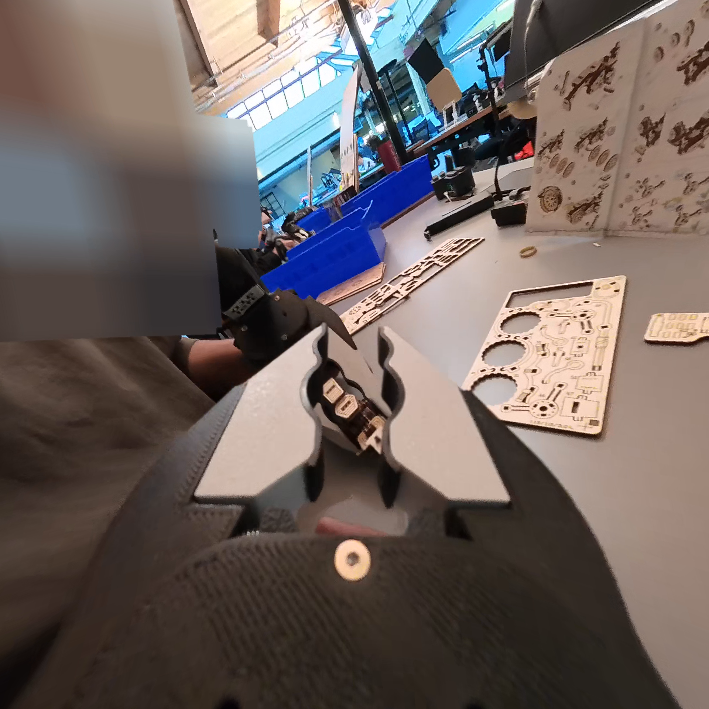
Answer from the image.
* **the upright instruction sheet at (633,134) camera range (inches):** 10.4
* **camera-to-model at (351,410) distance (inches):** 8.6
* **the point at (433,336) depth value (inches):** 12.8
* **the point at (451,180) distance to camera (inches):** 29.0
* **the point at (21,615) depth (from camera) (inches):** 5.8
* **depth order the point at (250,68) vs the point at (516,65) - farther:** point at (250,68)
